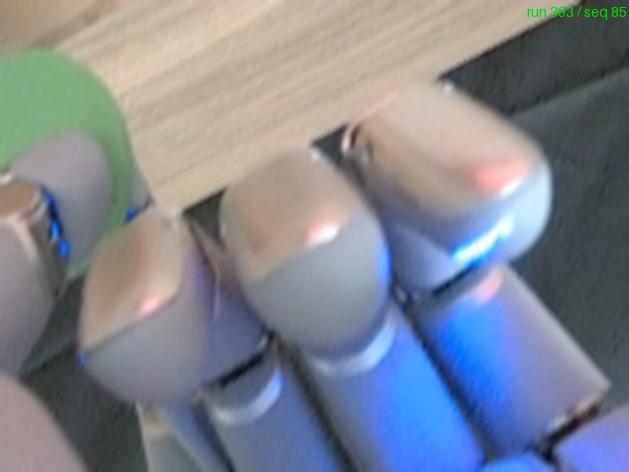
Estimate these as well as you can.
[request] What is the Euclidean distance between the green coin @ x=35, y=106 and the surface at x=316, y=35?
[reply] 12.3 inches
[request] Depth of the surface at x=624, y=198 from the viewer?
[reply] 19.8 inches
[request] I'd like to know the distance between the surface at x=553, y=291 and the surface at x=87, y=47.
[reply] 13.2 inches
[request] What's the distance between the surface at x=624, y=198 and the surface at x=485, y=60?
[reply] 5.2 inches
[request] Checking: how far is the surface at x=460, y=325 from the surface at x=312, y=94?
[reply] 15.6 inches
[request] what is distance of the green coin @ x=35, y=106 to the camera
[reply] 4.8 inches
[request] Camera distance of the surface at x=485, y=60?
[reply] 21.2 inches
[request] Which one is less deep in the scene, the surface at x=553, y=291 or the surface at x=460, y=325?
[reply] The surface at x=460, y=325
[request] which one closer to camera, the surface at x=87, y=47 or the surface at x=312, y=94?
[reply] The surface at x=87, y=47
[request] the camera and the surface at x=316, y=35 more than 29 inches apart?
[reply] No
